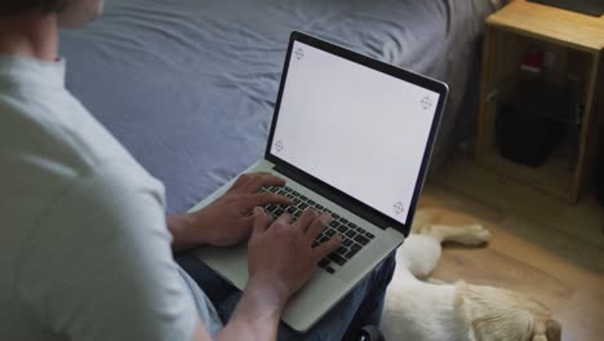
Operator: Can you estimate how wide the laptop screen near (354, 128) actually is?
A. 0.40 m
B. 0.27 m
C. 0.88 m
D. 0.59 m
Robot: B.
